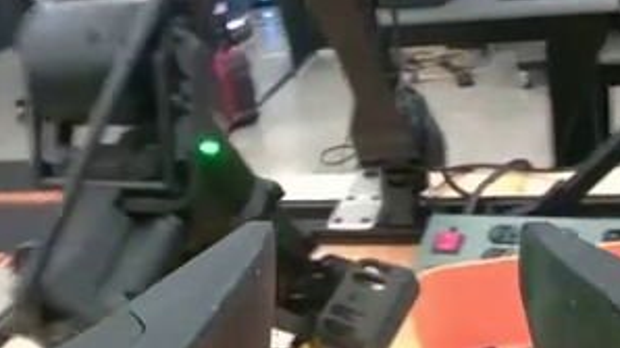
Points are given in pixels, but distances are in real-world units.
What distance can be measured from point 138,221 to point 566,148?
96.5cm

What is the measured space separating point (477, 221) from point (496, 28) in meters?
0.528

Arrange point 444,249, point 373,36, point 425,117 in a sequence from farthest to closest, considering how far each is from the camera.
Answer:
point 425,117 > point 444,249 > point 373,36

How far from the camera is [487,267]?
53.4cm

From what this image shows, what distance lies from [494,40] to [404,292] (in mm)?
834

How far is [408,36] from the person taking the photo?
3.757ft

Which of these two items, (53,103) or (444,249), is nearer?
(53,103)

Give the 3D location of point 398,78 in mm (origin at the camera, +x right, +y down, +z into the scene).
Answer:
(84, -90, 627)

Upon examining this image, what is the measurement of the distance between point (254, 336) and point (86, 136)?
0.219m

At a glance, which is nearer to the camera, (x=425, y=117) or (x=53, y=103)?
(x=53, y=103)

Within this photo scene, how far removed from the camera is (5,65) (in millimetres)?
5738

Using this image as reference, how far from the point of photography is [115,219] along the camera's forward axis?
29.9cm

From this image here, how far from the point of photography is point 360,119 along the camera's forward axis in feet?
2.179

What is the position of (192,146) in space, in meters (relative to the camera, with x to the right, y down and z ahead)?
(-0.051, -0.012, 0.298)

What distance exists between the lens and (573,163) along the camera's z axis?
111.8 cm

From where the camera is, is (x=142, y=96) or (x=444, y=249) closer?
(x=142, y=96)

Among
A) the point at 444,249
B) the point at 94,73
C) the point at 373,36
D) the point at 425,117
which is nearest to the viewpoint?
the point at 94,73

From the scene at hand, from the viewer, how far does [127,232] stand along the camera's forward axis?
0.990 ft

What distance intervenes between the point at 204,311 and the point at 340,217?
0.704m

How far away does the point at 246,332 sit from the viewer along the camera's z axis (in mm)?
85

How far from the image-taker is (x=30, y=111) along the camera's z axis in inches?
12.04

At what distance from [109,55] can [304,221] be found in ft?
1.738

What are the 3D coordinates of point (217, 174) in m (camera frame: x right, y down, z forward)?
(-0.043, 0.000, 0.323)
